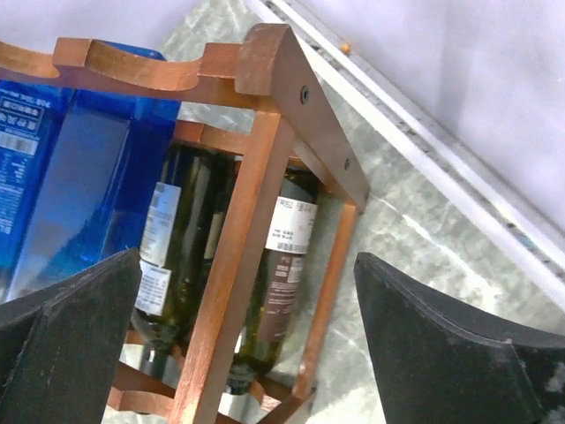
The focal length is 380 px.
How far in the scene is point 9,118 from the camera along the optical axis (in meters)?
0.293

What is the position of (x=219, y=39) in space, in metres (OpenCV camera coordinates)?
(-0.082, -0.222, 0.486)

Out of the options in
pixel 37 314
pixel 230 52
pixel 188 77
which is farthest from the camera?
pixel 188 77

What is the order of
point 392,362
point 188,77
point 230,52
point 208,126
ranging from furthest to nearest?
point 208,126 > point 188,77 > point 230,52 > point 392,362

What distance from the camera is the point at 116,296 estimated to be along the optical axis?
0.399ft

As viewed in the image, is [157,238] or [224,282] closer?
[224,282]

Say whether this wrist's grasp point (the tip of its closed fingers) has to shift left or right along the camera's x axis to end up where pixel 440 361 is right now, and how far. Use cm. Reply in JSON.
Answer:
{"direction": "right", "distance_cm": 4.6}

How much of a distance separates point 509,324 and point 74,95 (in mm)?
285

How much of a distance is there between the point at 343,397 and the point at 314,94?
298 millimetres

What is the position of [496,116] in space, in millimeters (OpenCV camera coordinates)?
(165, -74, 304)

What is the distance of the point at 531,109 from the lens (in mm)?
263

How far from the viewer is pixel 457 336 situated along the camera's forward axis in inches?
2.86

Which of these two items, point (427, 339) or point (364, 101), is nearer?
point (427, 339)

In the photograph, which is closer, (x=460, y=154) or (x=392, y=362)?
(x=392, y=362)

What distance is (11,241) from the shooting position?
0.941 ft

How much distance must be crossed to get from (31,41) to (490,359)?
0.536 meters

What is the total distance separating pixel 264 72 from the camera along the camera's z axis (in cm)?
13.8

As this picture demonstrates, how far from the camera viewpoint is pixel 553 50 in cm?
20.9

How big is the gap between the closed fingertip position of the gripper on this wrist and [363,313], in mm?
48

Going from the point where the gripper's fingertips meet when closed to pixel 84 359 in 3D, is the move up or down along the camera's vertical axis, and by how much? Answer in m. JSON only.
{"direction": "down", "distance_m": 0.022}

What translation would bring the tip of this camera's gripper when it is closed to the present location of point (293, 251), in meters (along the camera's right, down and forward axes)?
(0.024, 0.016, 0.187)

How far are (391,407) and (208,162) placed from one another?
28.6 cm

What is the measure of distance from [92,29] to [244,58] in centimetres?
42.5

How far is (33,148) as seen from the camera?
296mm

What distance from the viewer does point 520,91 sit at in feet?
0.847

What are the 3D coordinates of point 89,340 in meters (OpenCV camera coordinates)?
(-0.054, 0.036, 0.103)

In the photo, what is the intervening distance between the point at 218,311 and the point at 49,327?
7.4 centimetres
